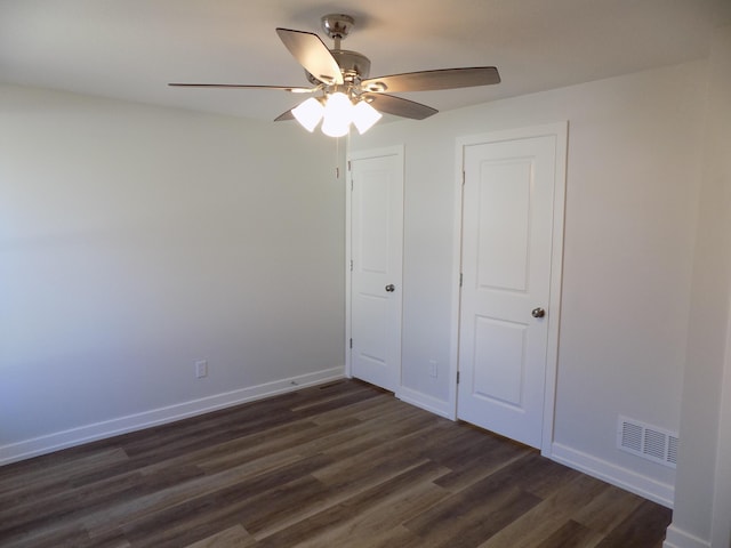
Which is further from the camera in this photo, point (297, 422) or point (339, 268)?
point (339, 268)

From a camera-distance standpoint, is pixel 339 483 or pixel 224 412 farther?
pixel 224 412

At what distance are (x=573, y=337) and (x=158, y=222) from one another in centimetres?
287

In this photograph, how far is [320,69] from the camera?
1685mm

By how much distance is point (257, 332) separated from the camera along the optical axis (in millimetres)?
3992

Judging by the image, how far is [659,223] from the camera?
250 centimetres

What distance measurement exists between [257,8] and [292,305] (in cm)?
271

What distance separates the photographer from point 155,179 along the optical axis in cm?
338

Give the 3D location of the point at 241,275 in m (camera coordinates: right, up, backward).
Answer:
(-0.99, -0.01, -3.86)

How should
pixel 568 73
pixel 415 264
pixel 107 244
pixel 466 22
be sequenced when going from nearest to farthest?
pixel 466 22, pixel 568 73, pixel 107 244, pixel 415 264

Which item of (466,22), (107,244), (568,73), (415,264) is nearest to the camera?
(466,22)

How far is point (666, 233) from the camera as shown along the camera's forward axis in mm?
2479

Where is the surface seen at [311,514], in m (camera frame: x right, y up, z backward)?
(-0.28, -1.24, -2.48)

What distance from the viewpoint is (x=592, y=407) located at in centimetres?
284

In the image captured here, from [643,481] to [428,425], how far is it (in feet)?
4.59

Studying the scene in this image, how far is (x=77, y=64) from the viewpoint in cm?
247

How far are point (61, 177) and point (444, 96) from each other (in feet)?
8.12

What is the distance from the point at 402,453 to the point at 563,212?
1.82 metres

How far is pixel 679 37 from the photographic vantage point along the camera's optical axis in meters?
2.04

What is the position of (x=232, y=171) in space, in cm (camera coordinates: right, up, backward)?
(-103, 79, -374)

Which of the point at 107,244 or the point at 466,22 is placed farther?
the point at 107,244

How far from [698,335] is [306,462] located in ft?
7.27

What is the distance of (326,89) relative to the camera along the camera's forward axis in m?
1.88
